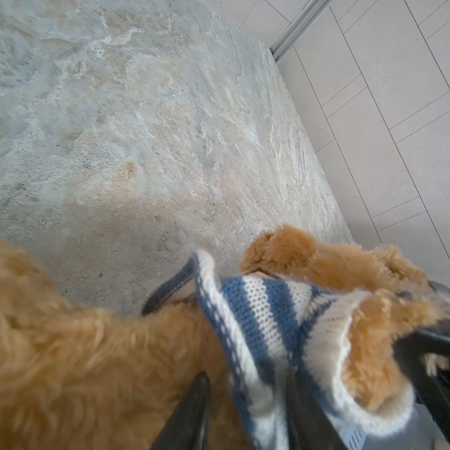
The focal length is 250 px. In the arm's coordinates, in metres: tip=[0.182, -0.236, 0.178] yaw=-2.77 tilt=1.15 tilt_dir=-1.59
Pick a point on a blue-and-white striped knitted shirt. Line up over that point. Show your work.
Blue-and-white striped knitted shirt: pixel (280, 324)
Where the gripper would land: (244, 385)
Gap right in the image ≈ -0.002 m
Gap up in the image ≈ 0.017 m
Image right, in the arm's axes = (cos(yaw), sin(yaw)) = (cos(-2.77), sin(-2.77)) = (-0.932, -0.363)
Image up, in the arm's axes = (-sin(yaw), cos(yaw)) = (0.363, -0.932)
Move = gap right · image right + gap up · image up = -0.002 · (-0.932, -0.363) + 0.017 · (0.363, -0.932) = (0.008, -0.015) m
Goal = tip + move = (0.182, -0.236) + (0.008, -0.015) = (0.190, -0.251) m
Length of the move = √(0.008² + (-0.015)²) = 0.017 m
Lined up before the move (within 0.02 m)? 0.017 < 0.02, so yes
